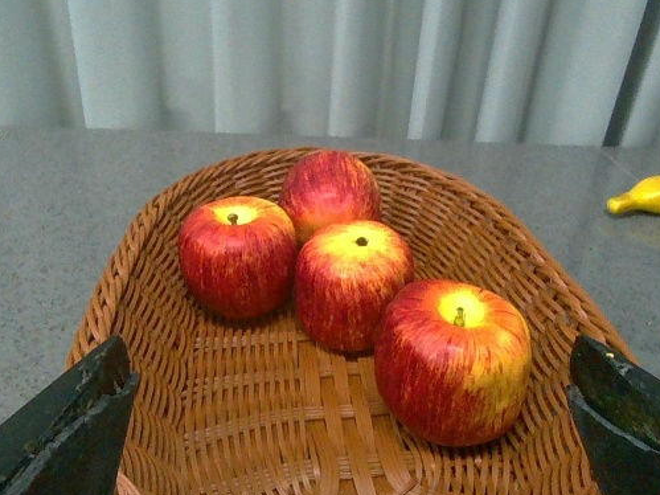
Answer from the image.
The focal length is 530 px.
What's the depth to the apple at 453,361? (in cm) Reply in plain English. The camera sees the apple at 453,361 at a depth of 21.8 centimeters.
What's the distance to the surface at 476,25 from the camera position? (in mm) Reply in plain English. The surface at 476,25 lies at roughly 617 millimeters from the camera.
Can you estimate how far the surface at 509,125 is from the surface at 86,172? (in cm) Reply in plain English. The segment joining the surface at 86,172 and the surface at 509,125 has a length of 49.4 centimeters.
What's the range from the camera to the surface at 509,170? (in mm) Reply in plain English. The surface at 509,170 is at a depth of 584 millimeters.
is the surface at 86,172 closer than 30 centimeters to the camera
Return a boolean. False
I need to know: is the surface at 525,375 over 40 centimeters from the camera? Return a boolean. False
